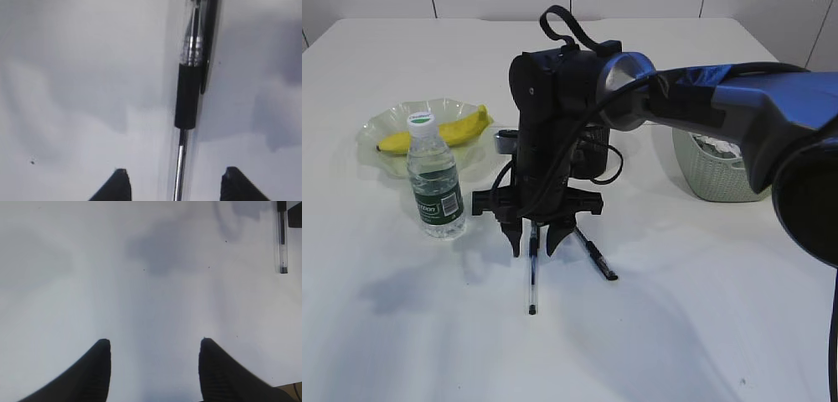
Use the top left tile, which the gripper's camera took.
What's the z-distance of the pen at (187,93) from the camera? In cm, please. Just the number.
=> 13.7
To aim at the pen at (187,93), where should the TCP go, across and up or down? In cm, please.
=> right: 0.7, then up: 2.5
